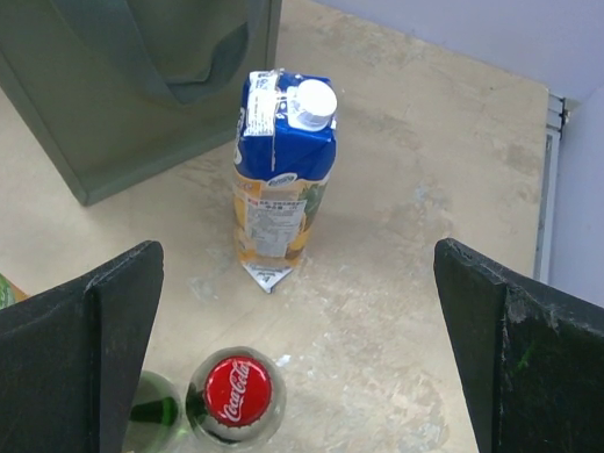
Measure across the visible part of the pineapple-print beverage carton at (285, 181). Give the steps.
True size ~ 6.9 cm
Opposite edges: (235, 176), (325, 186)
Apparent size = sqrt((325 - 235)**2 + (186 - 176)**2) = 91 px
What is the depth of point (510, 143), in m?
0.621
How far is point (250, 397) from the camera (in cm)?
26.5
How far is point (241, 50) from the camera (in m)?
0.390
